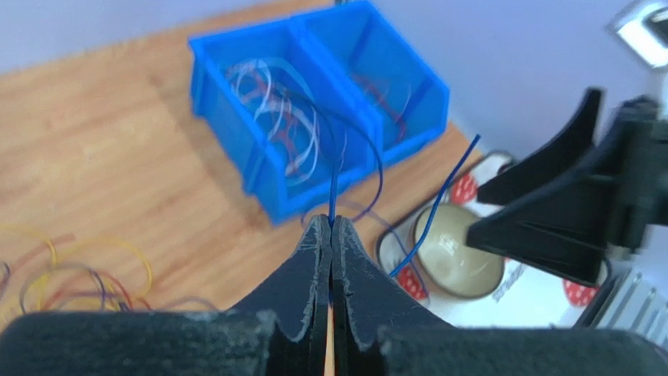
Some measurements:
Q1. Can you tell me which is farther away, the spot at pixel (413, 3) or the spot at pixel (372, 267)? Use a full sentence.
A1. As for the spot at pixel (413, 3) and the spot at pixel (372, 267), the farther away is the spot at pixel (413, 3).

Q2. Checking: how far is the spot at pixel (665, 211) from my camera right now, in centimeters? Use a full sentence.
A2. The estimated depth of the spot at pixel (665, 211) from the camera is 25.8cm.

Q3. what is distance of the spot at pixel (500, 307) to the camera
(Unit: centimeters) Use a full sentence.
A3. Relative to the camera, the spot at pixel (500, 307) sits at a depth of 64.1cm.

Q4. The spot at pixel (302, 229) — depth, in centimeters? Use a full sentence.
A4. The spot at pixel (302, 229) lies at roughly 60.5cm from the camera.

Q5. Looking at this photo, what's the depth of the spot at pixel (243, 33), in centimeters? Use a full sentence.
A5. The z-distance from the camera to the spot at pixel (243, 33) is 59.6cm.

Q6. What distance separates the spot at pixel (106, 134) from the camera, in centimeters? Use a full sentence.
A6. The range from the camera to the spot at pixel (106, 134) is 58.3cm.

